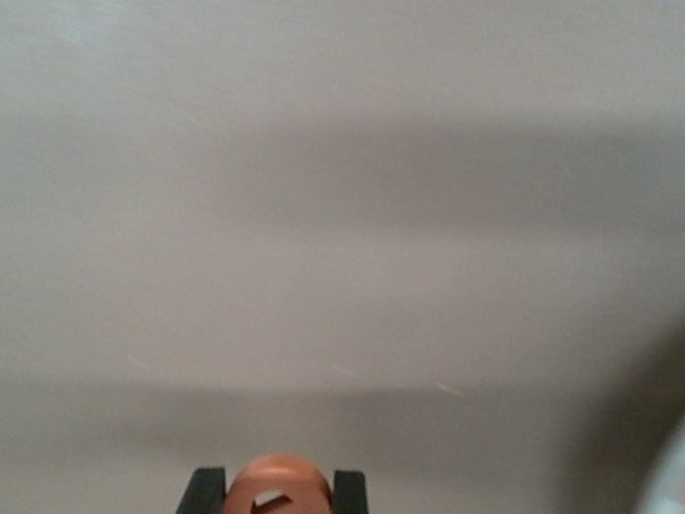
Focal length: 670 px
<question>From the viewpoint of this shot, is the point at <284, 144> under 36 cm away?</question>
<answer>yes</answer>
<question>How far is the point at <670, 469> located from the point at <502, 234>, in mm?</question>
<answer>85 mm</answer>
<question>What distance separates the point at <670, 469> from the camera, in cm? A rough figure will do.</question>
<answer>20 cm</answer>
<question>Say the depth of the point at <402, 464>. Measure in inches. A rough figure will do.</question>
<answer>9 in</answer>
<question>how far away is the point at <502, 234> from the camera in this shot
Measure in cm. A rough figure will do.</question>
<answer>20 cm</answer>
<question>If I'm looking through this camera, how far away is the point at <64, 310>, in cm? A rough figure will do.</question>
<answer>21 cm</answer>
